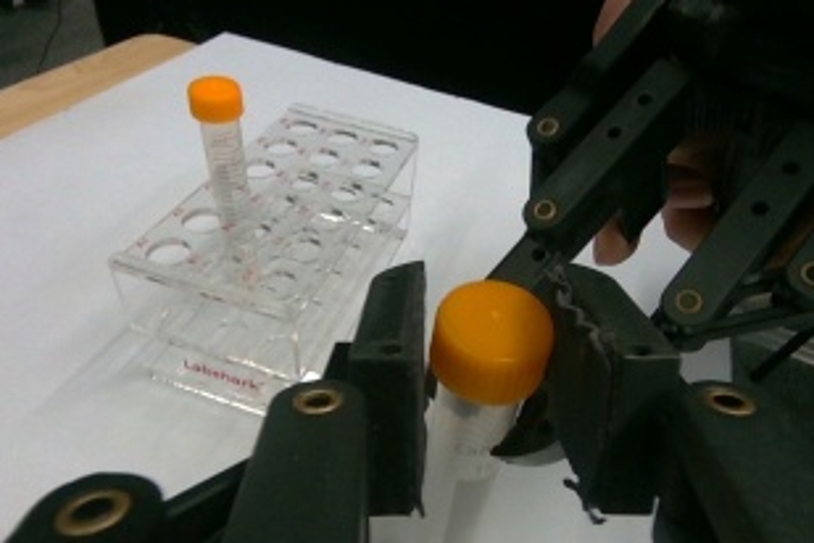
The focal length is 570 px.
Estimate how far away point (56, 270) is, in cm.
31.3
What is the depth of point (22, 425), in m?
0.244
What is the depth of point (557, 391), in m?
0.091
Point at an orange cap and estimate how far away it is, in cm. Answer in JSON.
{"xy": [488, 341], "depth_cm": 8.9}
